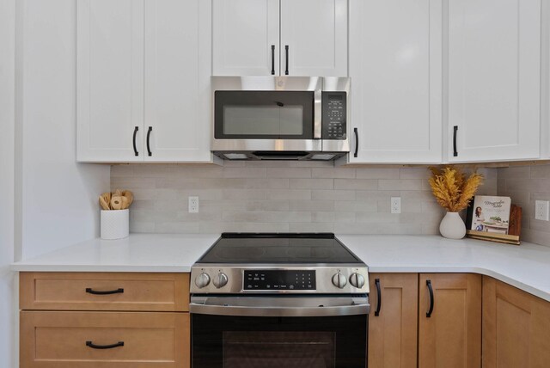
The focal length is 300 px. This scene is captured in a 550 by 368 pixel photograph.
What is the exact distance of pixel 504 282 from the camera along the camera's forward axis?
3.77 ft

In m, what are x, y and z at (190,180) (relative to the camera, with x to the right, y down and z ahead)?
(-0.56, -0.02, 1.96)

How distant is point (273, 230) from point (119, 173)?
1090mm

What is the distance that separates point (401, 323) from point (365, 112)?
1048 millimetres

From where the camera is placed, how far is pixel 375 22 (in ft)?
5.27

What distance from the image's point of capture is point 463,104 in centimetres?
155

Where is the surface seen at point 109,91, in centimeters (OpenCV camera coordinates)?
(-90, -50, 161)

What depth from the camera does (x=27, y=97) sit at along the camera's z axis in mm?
1322

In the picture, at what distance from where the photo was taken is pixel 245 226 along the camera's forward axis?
195cm

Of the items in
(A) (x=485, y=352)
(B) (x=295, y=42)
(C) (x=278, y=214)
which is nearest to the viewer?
(A) (x=485, y=352)

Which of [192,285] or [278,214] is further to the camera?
[278,214]

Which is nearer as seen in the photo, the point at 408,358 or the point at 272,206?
the point at 408,358

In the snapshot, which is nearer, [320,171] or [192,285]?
[192,285]

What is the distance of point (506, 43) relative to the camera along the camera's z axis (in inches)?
55.7

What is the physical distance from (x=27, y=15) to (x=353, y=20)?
5.13ft

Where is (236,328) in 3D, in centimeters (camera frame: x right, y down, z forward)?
(-16, 60, 123)

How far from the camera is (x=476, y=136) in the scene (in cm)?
152

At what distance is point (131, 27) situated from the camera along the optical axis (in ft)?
5.26

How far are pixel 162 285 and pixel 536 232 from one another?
201cm

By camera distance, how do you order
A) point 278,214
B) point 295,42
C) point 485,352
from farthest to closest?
point 278,214
point 295,42
point 485,352

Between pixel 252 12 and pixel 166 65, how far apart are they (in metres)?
0.55

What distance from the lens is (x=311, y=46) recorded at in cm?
160

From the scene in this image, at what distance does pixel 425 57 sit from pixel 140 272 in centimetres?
179
